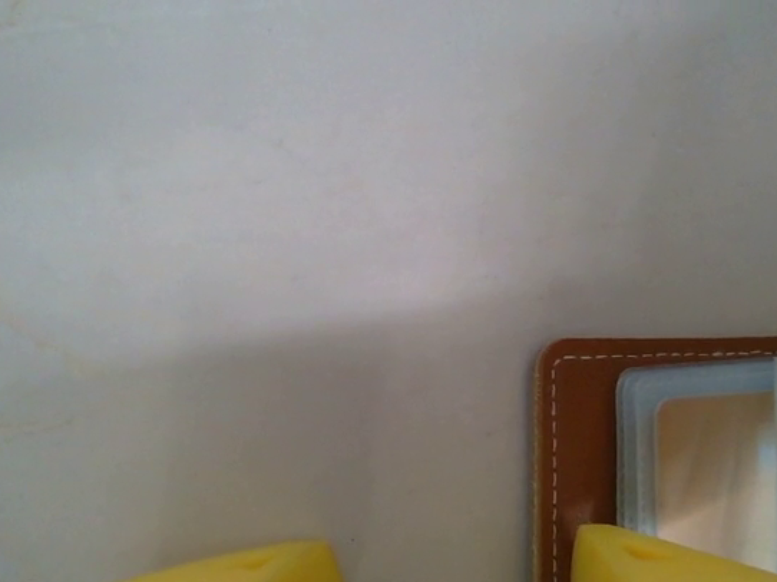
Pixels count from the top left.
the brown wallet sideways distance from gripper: 23 millimeters right
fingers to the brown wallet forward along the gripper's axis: 13 millimeters
